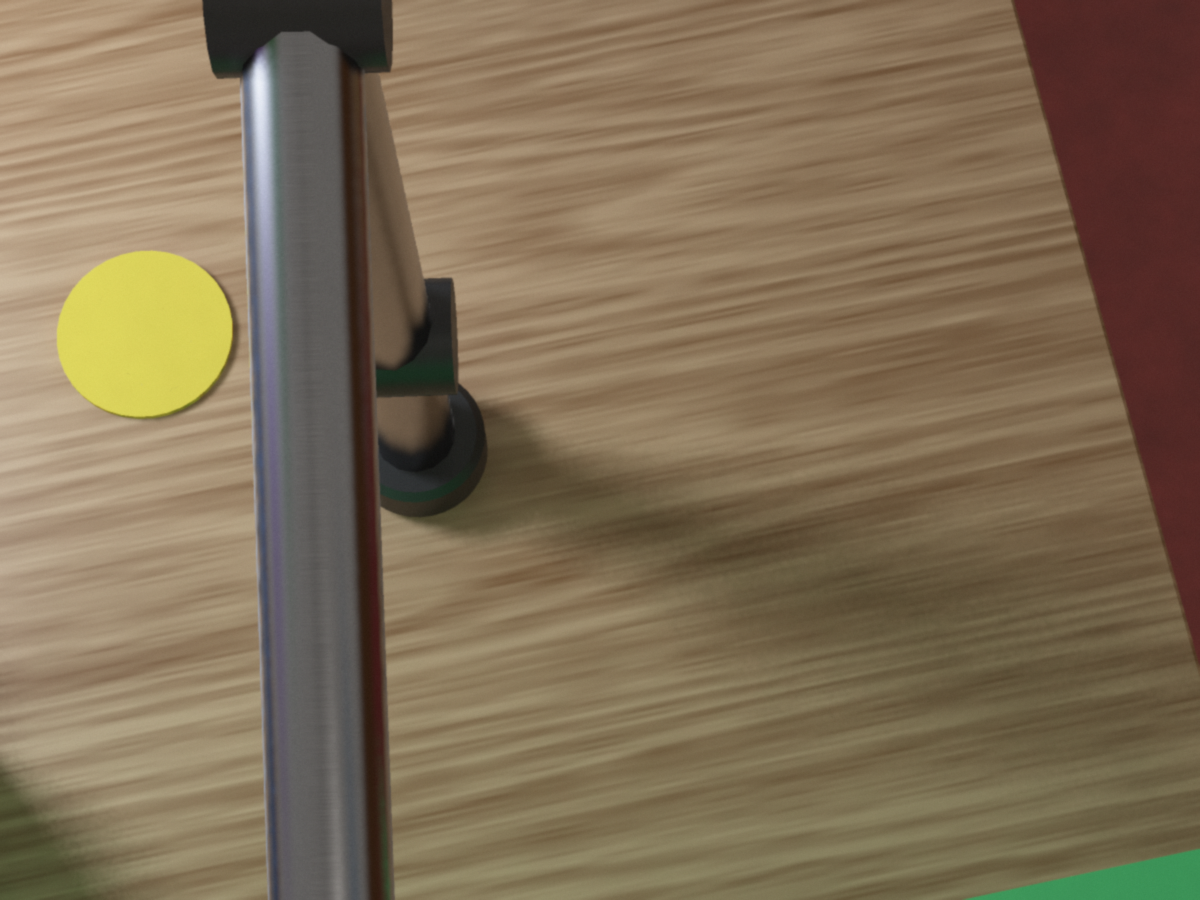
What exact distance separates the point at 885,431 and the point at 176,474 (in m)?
0.360

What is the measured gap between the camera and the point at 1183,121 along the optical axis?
248.7cm

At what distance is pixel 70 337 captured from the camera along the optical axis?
58.91 inches

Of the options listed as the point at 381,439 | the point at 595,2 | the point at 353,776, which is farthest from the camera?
the point at 595,2

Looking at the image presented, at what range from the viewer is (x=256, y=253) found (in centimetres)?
93.9

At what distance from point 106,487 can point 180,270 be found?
4.73 inches

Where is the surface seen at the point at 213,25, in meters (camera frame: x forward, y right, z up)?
(0.934, -0.124, 0.136)

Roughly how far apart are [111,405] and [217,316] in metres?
0.071

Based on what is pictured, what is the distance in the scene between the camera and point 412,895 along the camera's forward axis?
1414mm

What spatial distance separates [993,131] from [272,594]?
706 millimetres

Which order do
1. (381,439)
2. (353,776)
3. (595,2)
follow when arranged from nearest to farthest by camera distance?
(353,776), (381,439), (595,2)

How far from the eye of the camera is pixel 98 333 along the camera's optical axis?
1497 millimetres

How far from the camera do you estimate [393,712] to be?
144.0cm

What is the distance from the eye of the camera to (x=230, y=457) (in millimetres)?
1480

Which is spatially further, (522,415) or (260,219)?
(522,415)

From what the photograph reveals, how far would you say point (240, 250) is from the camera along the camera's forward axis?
151.3 cm

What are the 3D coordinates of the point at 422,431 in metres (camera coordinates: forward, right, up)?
(1.383, -0.084, 0.009)

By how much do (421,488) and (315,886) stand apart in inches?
20.95

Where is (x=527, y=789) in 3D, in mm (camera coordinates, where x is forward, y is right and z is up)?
(1428, -36, -166)

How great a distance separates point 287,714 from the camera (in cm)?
92.5

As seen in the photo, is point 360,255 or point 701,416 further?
point 701,416

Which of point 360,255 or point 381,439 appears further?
point 381,439

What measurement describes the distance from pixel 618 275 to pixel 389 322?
0.298 metres
